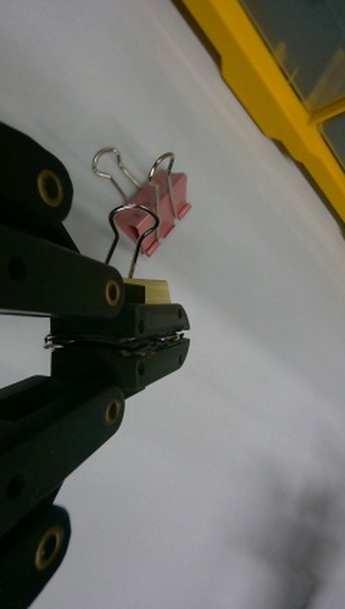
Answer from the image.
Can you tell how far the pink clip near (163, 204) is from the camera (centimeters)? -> 16.3
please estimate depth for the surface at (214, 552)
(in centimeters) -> 23.5
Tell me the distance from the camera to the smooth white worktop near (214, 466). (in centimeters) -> 22.6
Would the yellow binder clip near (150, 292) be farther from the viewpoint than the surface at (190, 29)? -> No
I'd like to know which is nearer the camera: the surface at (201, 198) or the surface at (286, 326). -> surface at (201, 198)
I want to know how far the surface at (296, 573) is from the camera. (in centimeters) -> 29.1
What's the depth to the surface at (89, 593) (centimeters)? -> 18.6
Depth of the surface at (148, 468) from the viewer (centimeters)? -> 19.8
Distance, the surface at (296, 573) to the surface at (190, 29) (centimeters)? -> 44.2
